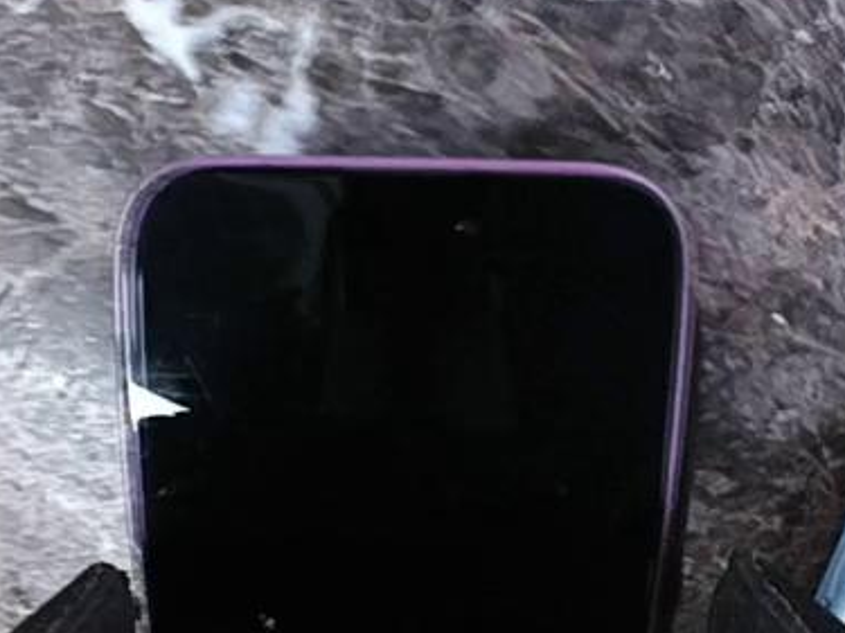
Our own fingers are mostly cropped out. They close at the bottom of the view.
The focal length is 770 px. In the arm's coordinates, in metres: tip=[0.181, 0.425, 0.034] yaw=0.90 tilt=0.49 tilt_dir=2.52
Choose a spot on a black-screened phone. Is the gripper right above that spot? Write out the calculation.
Black-screened phone: at (402, 449)
Going straight down, the gripper lands at: (428, 603)
Offset right in the image ≈ -0.004 m
Offset up in the image ≈ 0.023 m
Image right, in the arm's axes = (cos(yaw), sin(yaw)) = (cos(0.90), sin(0.90)) = (0.622, 0.783)
Image up, in the arm's axes = (-sin(yaw), cos(yaw)) = (-0.783, 0.622)
Move = offset right × image right + offset up × image up = -0.004 × (0.622, 0.783) + 0.023 × (-0.783, 0.622) = (-0.020, 0.011) m
New position = tip + move = (0.181, 0.425) + (-0.020, 0.011) = (0.161, 0.436) m
Length of the move = √((-0.020)² + 0.011²) = 0.023 m
Lined up (within 0.02 m)? 0.023 ≥ 0.02, so no
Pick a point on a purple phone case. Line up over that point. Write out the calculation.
Purple phone case: at (402, 167)
Going straight down, the gripper lands at: (428, 603)
Offset right in the image ≈ -0.003 m
Offset up in the image ≈ 0.059 m
Image right, in the arm's axes = (cos(yaw), sin(yaw)) = (cos(0.90), sin(0.90)) = (0.622, 0.783)
Image up, in the arm's axes = (-sin(yaw), cos(yaw)) = (-0.783, 0.622)
Move = offset right × image right + offset up × image up = -0.003 × (0.622, 0.783) + 0.059 × (-0.783, 0.622) = (-0.048, 0.034) m
New position = tip + move = (0.181, 0.425) + (-0.048, 0.034) = (0.133, 0.459) m
Length of the move = √((-0.048)² + 0.034²) = 0.059 m
Lined up before the move (within 0.02 m)? 0.059 ≥ 0.02, so no
